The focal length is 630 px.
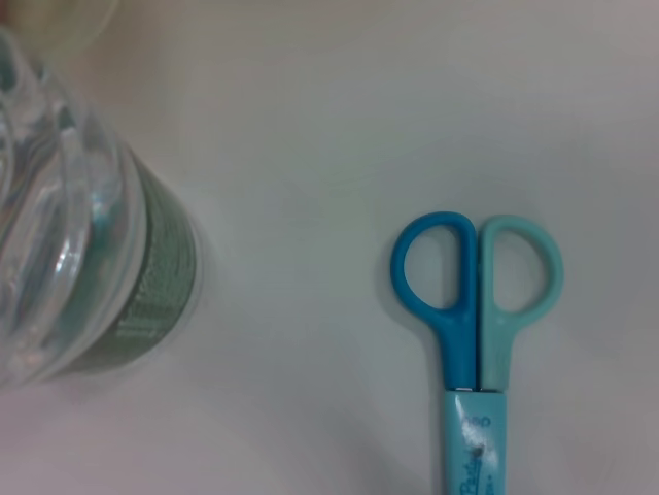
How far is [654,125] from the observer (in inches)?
8.16

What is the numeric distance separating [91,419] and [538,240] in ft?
0.49

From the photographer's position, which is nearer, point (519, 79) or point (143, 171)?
point (143, 171)

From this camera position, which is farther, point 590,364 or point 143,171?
point 590,364

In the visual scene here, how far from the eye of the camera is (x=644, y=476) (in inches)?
7.57

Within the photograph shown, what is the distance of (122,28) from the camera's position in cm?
20.8

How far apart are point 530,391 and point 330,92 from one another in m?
0.11

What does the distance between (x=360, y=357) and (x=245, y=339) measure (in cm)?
3.6

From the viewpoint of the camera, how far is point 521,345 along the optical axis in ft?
0.65

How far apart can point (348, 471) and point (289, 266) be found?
6.5cm

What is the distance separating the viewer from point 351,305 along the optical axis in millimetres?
198

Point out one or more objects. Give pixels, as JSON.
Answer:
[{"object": "upright clear bottle", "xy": [88, 259]}]

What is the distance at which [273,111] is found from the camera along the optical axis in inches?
8.09

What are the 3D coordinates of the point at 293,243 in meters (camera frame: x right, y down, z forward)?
(-0.009, -0.002, 0.200)

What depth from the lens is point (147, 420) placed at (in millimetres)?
192

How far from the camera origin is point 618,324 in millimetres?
198

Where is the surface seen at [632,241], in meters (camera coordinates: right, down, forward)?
(0.099, -0.003, 0.202)

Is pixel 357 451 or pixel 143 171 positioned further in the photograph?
pixel 357 451
